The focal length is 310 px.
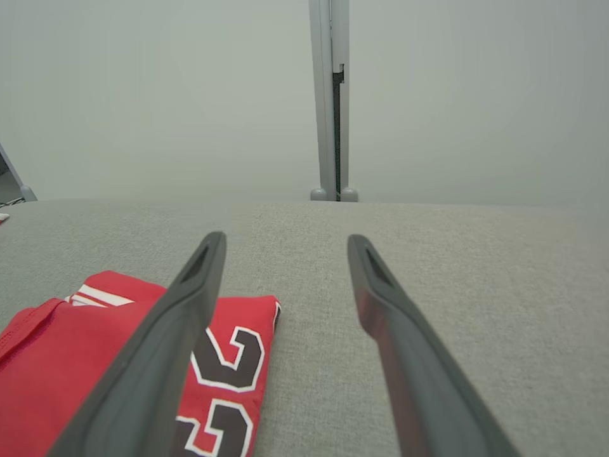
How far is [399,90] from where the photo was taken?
1.882 ft

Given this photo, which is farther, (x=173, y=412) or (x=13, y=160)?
(x=13, y=160)

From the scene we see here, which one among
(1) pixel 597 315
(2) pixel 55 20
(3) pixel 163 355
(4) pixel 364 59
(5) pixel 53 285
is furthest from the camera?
(2) pixel 55 20

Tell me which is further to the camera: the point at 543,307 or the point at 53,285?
the point at 53,285

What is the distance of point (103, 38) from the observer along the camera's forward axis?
24.63 inches

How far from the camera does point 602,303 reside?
242 mm

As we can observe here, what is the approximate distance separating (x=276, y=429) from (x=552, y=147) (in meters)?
0.666

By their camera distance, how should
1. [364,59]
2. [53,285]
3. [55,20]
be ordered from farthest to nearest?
[55,20], [364,59], [53,285]

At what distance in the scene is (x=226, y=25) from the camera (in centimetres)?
56.8

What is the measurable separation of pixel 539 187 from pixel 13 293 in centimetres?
83.5

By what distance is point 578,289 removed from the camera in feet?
0.839

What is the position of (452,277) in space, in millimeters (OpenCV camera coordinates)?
(129, 42, 275)

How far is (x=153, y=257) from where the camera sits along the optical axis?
32.9 centimetres

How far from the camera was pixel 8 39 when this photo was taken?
26.35 inches

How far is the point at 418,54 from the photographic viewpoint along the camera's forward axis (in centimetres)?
53.6

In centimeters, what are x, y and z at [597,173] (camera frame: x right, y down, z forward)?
(54.4, -10.2, 57.5)

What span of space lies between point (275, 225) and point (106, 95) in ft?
2.054

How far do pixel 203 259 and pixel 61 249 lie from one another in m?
0.383

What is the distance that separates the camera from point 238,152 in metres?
0.708

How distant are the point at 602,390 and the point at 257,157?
0.649m

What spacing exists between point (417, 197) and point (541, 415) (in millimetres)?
545

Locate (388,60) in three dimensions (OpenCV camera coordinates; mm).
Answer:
(149, -299, 551)
